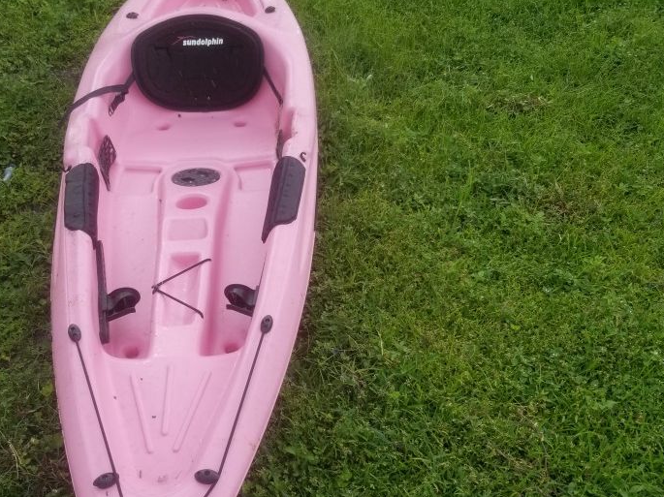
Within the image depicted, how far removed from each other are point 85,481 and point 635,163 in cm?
314

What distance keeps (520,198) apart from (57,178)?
245cm

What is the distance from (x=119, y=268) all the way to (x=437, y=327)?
1.42m

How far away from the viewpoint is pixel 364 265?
3238 millimetres

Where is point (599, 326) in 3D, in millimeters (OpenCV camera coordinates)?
(1157, 345, 3042)

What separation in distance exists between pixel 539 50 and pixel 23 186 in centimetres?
317

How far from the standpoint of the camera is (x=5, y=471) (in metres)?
2.55

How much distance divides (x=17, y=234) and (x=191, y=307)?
1.28 metres

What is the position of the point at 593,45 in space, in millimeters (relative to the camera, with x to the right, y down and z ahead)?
(1606, -1249, 4418)

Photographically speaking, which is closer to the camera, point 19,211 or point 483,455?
point 483,455

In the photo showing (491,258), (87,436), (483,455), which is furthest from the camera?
(491,258)

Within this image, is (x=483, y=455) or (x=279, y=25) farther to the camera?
(x=279, y=25)

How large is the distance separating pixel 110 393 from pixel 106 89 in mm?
1682

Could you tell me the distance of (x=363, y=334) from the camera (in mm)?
2996

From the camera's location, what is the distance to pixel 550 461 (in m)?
2.62

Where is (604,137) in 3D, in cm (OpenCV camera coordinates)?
(150, -61, 393)

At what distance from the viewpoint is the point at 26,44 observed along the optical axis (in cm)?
442

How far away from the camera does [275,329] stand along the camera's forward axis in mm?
2487

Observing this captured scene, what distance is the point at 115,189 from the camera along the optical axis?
10.7 ft

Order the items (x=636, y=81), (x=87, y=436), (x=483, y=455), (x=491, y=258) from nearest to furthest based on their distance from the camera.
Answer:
1. (x=87, y=436)
2. (x=483, y=455)
3. (x=491, y=258)
4. (x=636, y=81)

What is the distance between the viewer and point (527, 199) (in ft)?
11.8

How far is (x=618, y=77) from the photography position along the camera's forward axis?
4.25 meters

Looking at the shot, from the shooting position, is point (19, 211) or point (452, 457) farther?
point (19, 211)
